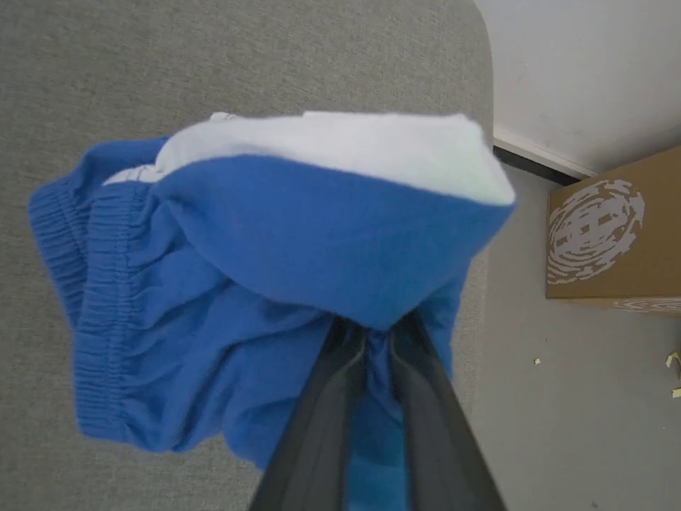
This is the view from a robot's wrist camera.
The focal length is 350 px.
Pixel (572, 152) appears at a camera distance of 64.4 centimeters.
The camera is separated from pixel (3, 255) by 15.6 centimeters.
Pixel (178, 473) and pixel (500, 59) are 57.6 centimeters apart.
